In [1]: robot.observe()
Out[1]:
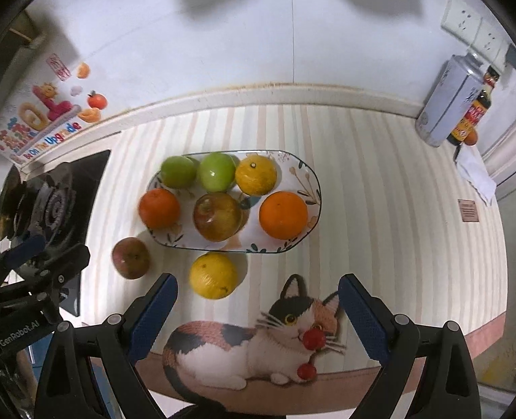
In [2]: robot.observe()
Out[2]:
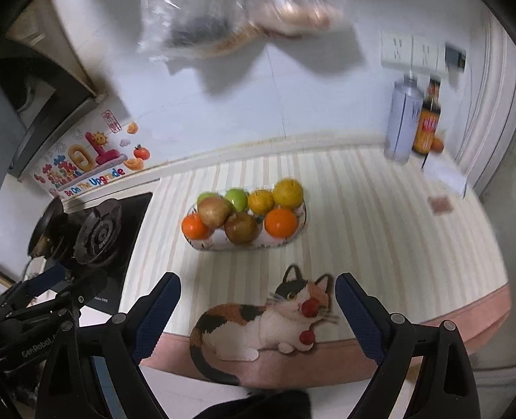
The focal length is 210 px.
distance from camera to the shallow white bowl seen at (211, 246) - 0.434 m.
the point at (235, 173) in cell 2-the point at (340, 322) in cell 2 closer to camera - The point at (340, 322) in cell 2.
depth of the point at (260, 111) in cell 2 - 0.485 m.
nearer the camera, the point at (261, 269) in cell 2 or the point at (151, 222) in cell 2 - The point at (261, 269) in cell 2.
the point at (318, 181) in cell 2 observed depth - 0.494 m.
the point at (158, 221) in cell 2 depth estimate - 0.539 m.
